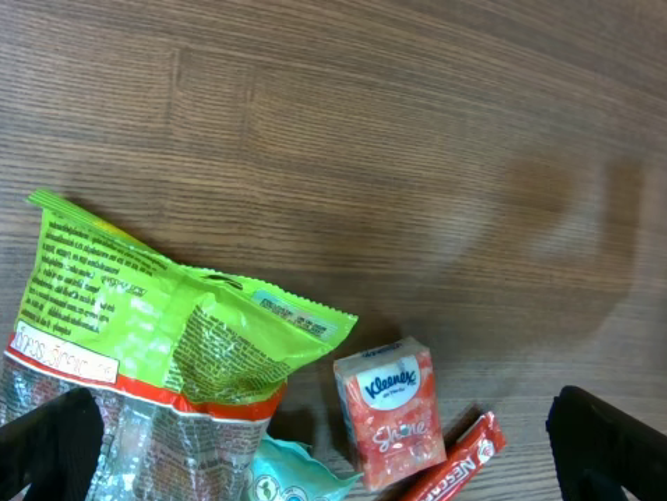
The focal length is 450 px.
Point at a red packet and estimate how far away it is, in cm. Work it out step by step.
Pixel: (384, 376)
Endpoints: (347, 423), (434, 404)
Span in pixels = sqrt((434 - 347)^2 + (423 - 404)^2) = 89 px
Real span ≈ 5.1 cm
Distance from the camera = focal length * real span / span in pixels = 450 * 5.1 / 89 = 25.8 cm
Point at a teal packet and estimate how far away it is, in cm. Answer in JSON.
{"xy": [290, 479], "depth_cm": 23.2}
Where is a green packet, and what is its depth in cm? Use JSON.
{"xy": [184, 339], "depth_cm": 18.6}
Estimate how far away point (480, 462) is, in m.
0.299
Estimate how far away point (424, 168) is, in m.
0.271
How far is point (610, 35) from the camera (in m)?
0.316
